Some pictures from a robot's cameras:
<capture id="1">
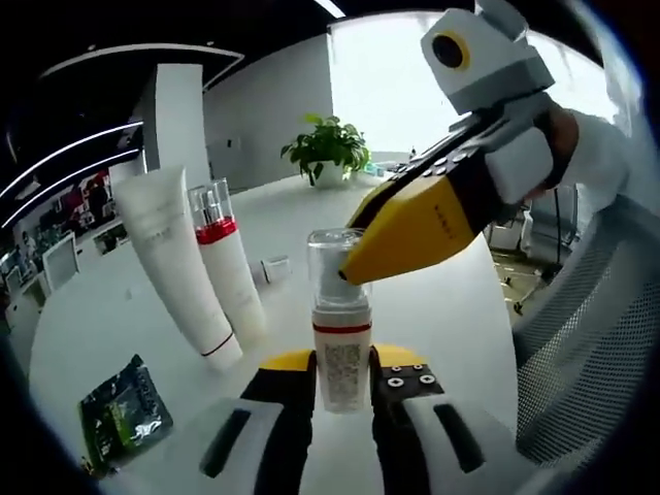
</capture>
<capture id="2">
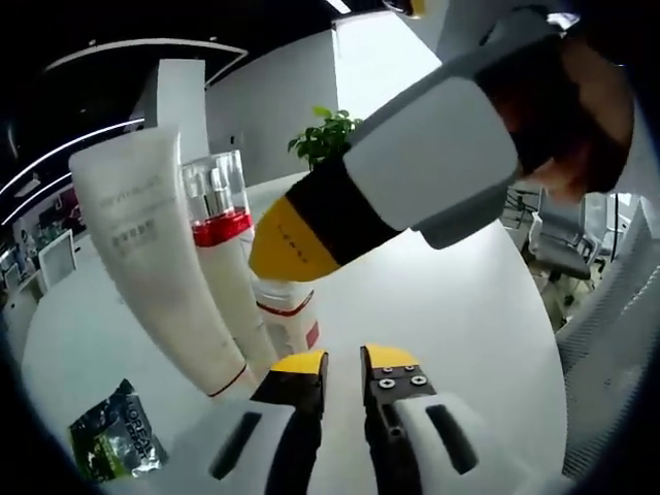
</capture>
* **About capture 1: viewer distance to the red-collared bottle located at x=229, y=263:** 17 cm
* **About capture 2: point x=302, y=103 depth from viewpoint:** 229 cm
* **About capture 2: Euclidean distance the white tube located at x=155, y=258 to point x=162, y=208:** 2 cm
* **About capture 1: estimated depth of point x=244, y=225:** 57 cm
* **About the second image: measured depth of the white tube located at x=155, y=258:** 7 cm
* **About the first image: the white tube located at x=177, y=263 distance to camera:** 13 cm
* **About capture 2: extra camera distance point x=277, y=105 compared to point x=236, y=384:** 231 cm
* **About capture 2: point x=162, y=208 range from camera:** 7 cm
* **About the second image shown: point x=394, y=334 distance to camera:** 18 cm
